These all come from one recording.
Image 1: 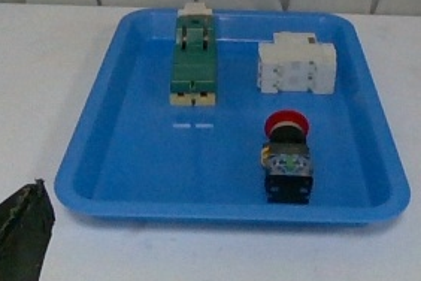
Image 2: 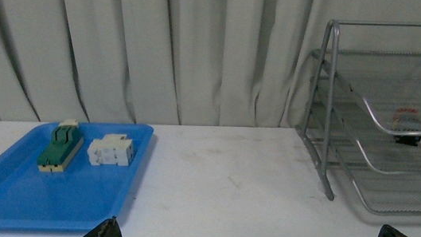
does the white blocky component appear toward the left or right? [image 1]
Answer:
right
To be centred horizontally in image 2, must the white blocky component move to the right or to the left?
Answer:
right
